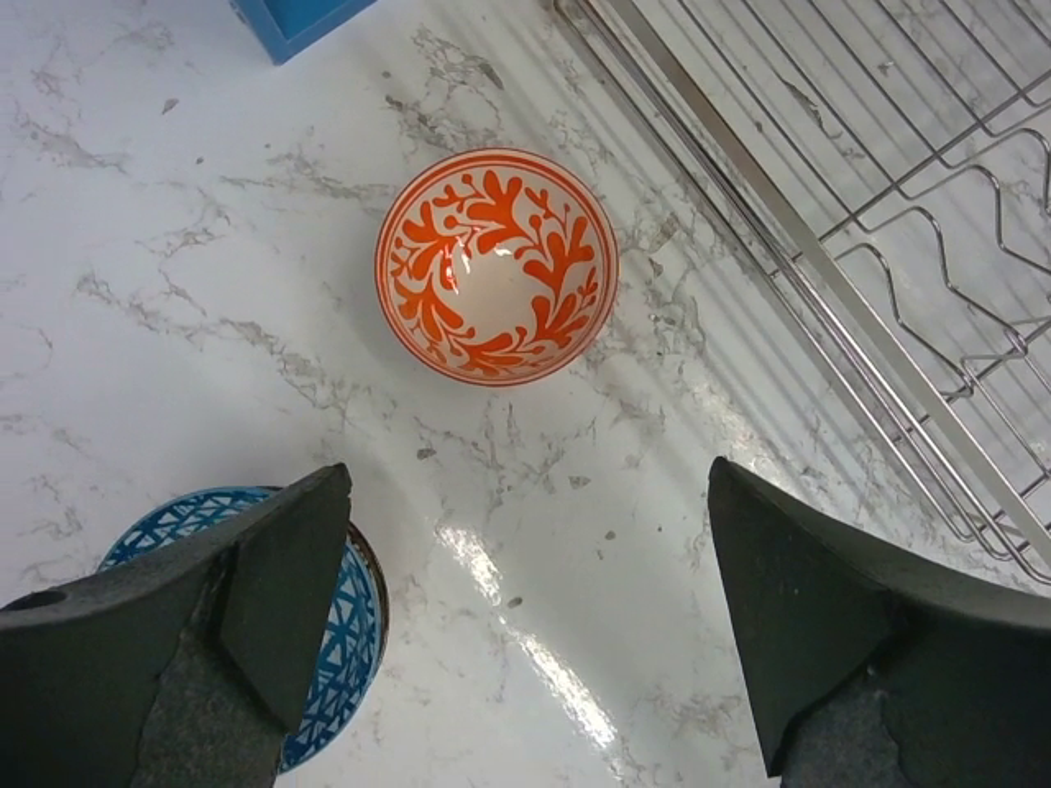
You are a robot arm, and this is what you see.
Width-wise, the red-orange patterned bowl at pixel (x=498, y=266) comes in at 11.4 cm.
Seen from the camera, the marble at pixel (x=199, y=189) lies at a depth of 36.4 cm.
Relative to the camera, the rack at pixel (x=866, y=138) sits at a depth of 37.3 cm.
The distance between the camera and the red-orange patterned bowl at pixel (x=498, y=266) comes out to 34.8 cm.
